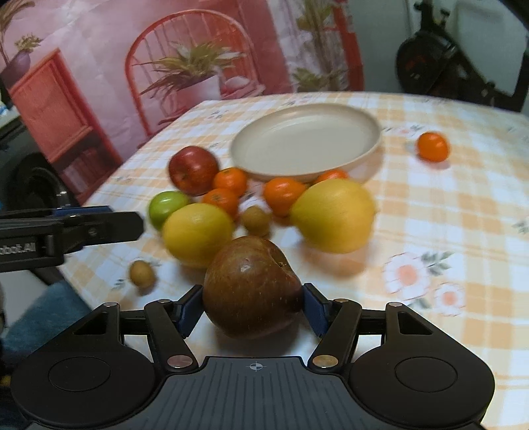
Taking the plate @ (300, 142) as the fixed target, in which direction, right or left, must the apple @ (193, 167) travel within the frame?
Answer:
Right
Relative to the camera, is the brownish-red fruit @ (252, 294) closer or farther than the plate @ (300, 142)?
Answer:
Closer
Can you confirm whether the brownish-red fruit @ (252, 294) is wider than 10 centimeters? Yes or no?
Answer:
No
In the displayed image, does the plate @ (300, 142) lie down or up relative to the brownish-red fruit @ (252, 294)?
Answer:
Up
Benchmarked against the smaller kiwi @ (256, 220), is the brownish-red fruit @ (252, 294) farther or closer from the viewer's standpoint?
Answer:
Closer
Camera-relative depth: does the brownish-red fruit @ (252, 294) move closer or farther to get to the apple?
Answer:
Farther
